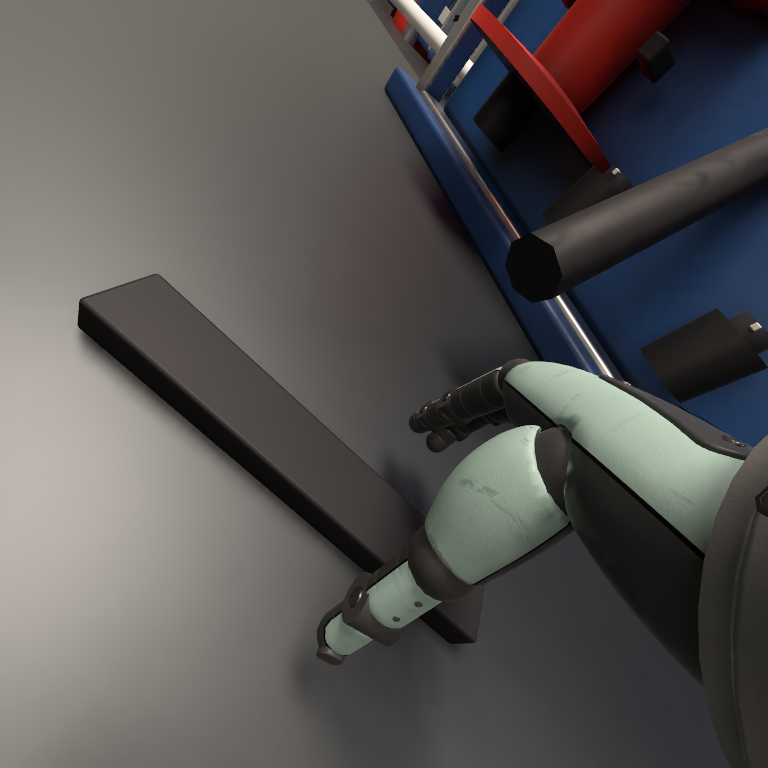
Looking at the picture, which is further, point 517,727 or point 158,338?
point 517,727

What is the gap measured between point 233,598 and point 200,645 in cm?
1.6

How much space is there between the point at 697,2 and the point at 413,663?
0.722 metres

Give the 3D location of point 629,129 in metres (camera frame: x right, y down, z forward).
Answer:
(0.322, -0.333, 0.455)

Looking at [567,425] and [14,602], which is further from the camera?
[14,602]

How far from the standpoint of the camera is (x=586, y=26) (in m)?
0.403

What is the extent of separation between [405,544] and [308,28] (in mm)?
829

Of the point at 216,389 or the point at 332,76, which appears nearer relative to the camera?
the point at 216,389

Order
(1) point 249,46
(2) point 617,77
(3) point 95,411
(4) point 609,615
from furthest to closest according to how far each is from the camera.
(2) point 617,77 > (1) point 249,46 > (4) point 609,615 > (3) point 95,411

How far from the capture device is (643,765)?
0.209 m

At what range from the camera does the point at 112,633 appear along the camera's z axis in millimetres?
104

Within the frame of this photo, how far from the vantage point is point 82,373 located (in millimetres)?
133

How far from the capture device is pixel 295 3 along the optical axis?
24.96 inches

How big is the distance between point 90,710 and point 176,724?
0.023m

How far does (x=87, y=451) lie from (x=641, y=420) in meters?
0.163

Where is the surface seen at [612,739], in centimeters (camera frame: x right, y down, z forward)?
(13.4, 20.9, 20.4)

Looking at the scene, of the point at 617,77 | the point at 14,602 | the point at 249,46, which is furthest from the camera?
the point at 617,77

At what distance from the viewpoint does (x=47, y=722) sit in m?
0.089

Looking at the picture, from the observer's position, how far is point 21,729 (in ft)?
0.283

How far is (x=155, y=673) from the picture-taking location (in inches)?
4.14

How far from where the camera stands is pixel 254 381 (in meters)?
0.157

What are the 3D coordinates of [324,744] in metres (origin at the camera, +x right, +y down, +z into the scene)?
(-0.021, 0.126, 0.121)

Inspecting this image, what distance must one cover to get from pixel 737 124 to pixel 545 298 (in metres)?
0.380
